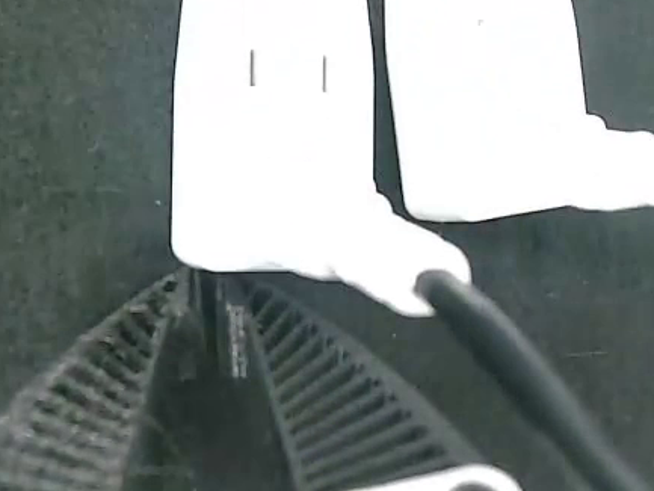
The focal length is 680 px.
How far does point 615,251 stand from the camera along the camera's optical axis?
156 mm

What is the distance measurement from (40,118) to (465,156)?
2.85 inches

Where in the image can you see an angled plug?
(388, 254)

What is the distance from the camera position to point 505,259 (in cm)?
14.7

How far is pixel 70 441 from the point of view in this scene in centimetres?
8.7

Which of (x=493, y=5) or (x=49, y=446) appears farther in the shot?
(x=493, y=5)

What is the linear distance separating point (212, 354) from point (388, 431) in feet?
0.131

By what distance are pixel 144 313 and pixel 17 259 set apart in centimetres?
2.4

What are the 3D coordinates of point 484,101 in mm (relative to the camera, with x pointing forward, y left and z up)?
(118, -27, 24)

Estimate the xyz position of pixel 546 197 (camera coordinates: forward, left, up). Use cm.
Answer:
(12.0, -3.7, 0.8)

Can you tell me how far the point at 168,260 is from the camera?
122 millimetres

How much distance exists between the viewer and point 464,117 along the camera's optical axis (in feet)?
0.391

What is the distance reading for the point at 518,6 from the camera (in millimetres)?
120

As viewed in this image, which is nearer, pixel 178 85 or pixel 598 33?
pixel 178 85

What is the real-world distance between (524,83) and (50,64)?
0.265 feet

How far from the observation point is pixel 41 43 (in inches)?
4.26

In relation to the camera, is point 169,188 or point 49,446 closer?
point 49,446

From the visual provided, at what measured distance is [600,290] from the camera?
0.507 ft
